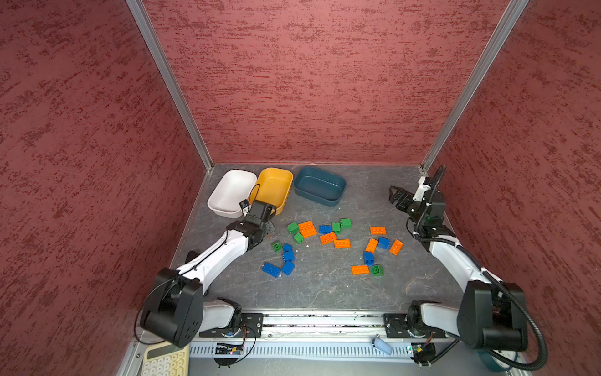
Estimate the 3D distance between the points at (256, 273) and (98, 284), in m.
0.459
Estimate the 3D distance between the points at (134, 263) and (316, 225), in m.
0.663
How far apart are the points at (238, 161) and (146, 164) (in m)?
0.524
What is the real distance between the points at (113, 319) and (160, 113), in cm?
69.9
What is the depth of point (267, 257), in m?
0.917
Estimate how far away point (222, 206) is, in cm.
106.7
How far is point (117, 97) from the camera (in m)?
0.670
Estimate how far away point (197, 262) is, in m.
0.483
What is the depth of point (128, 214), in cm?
71.2
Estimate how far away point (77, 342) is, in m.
0.561
